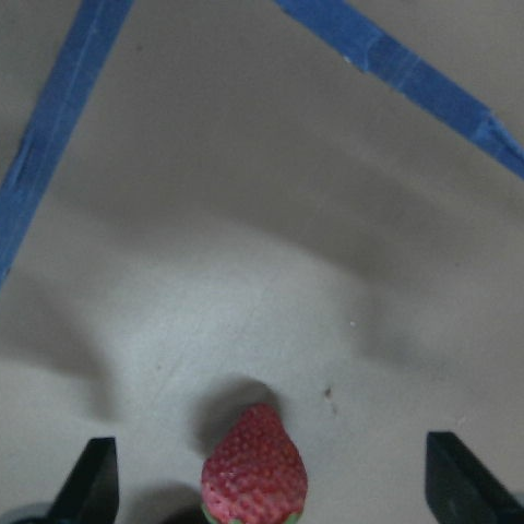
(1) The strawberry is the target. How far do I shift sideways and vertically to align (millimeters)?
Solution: 5mm to the left, 1mm down.
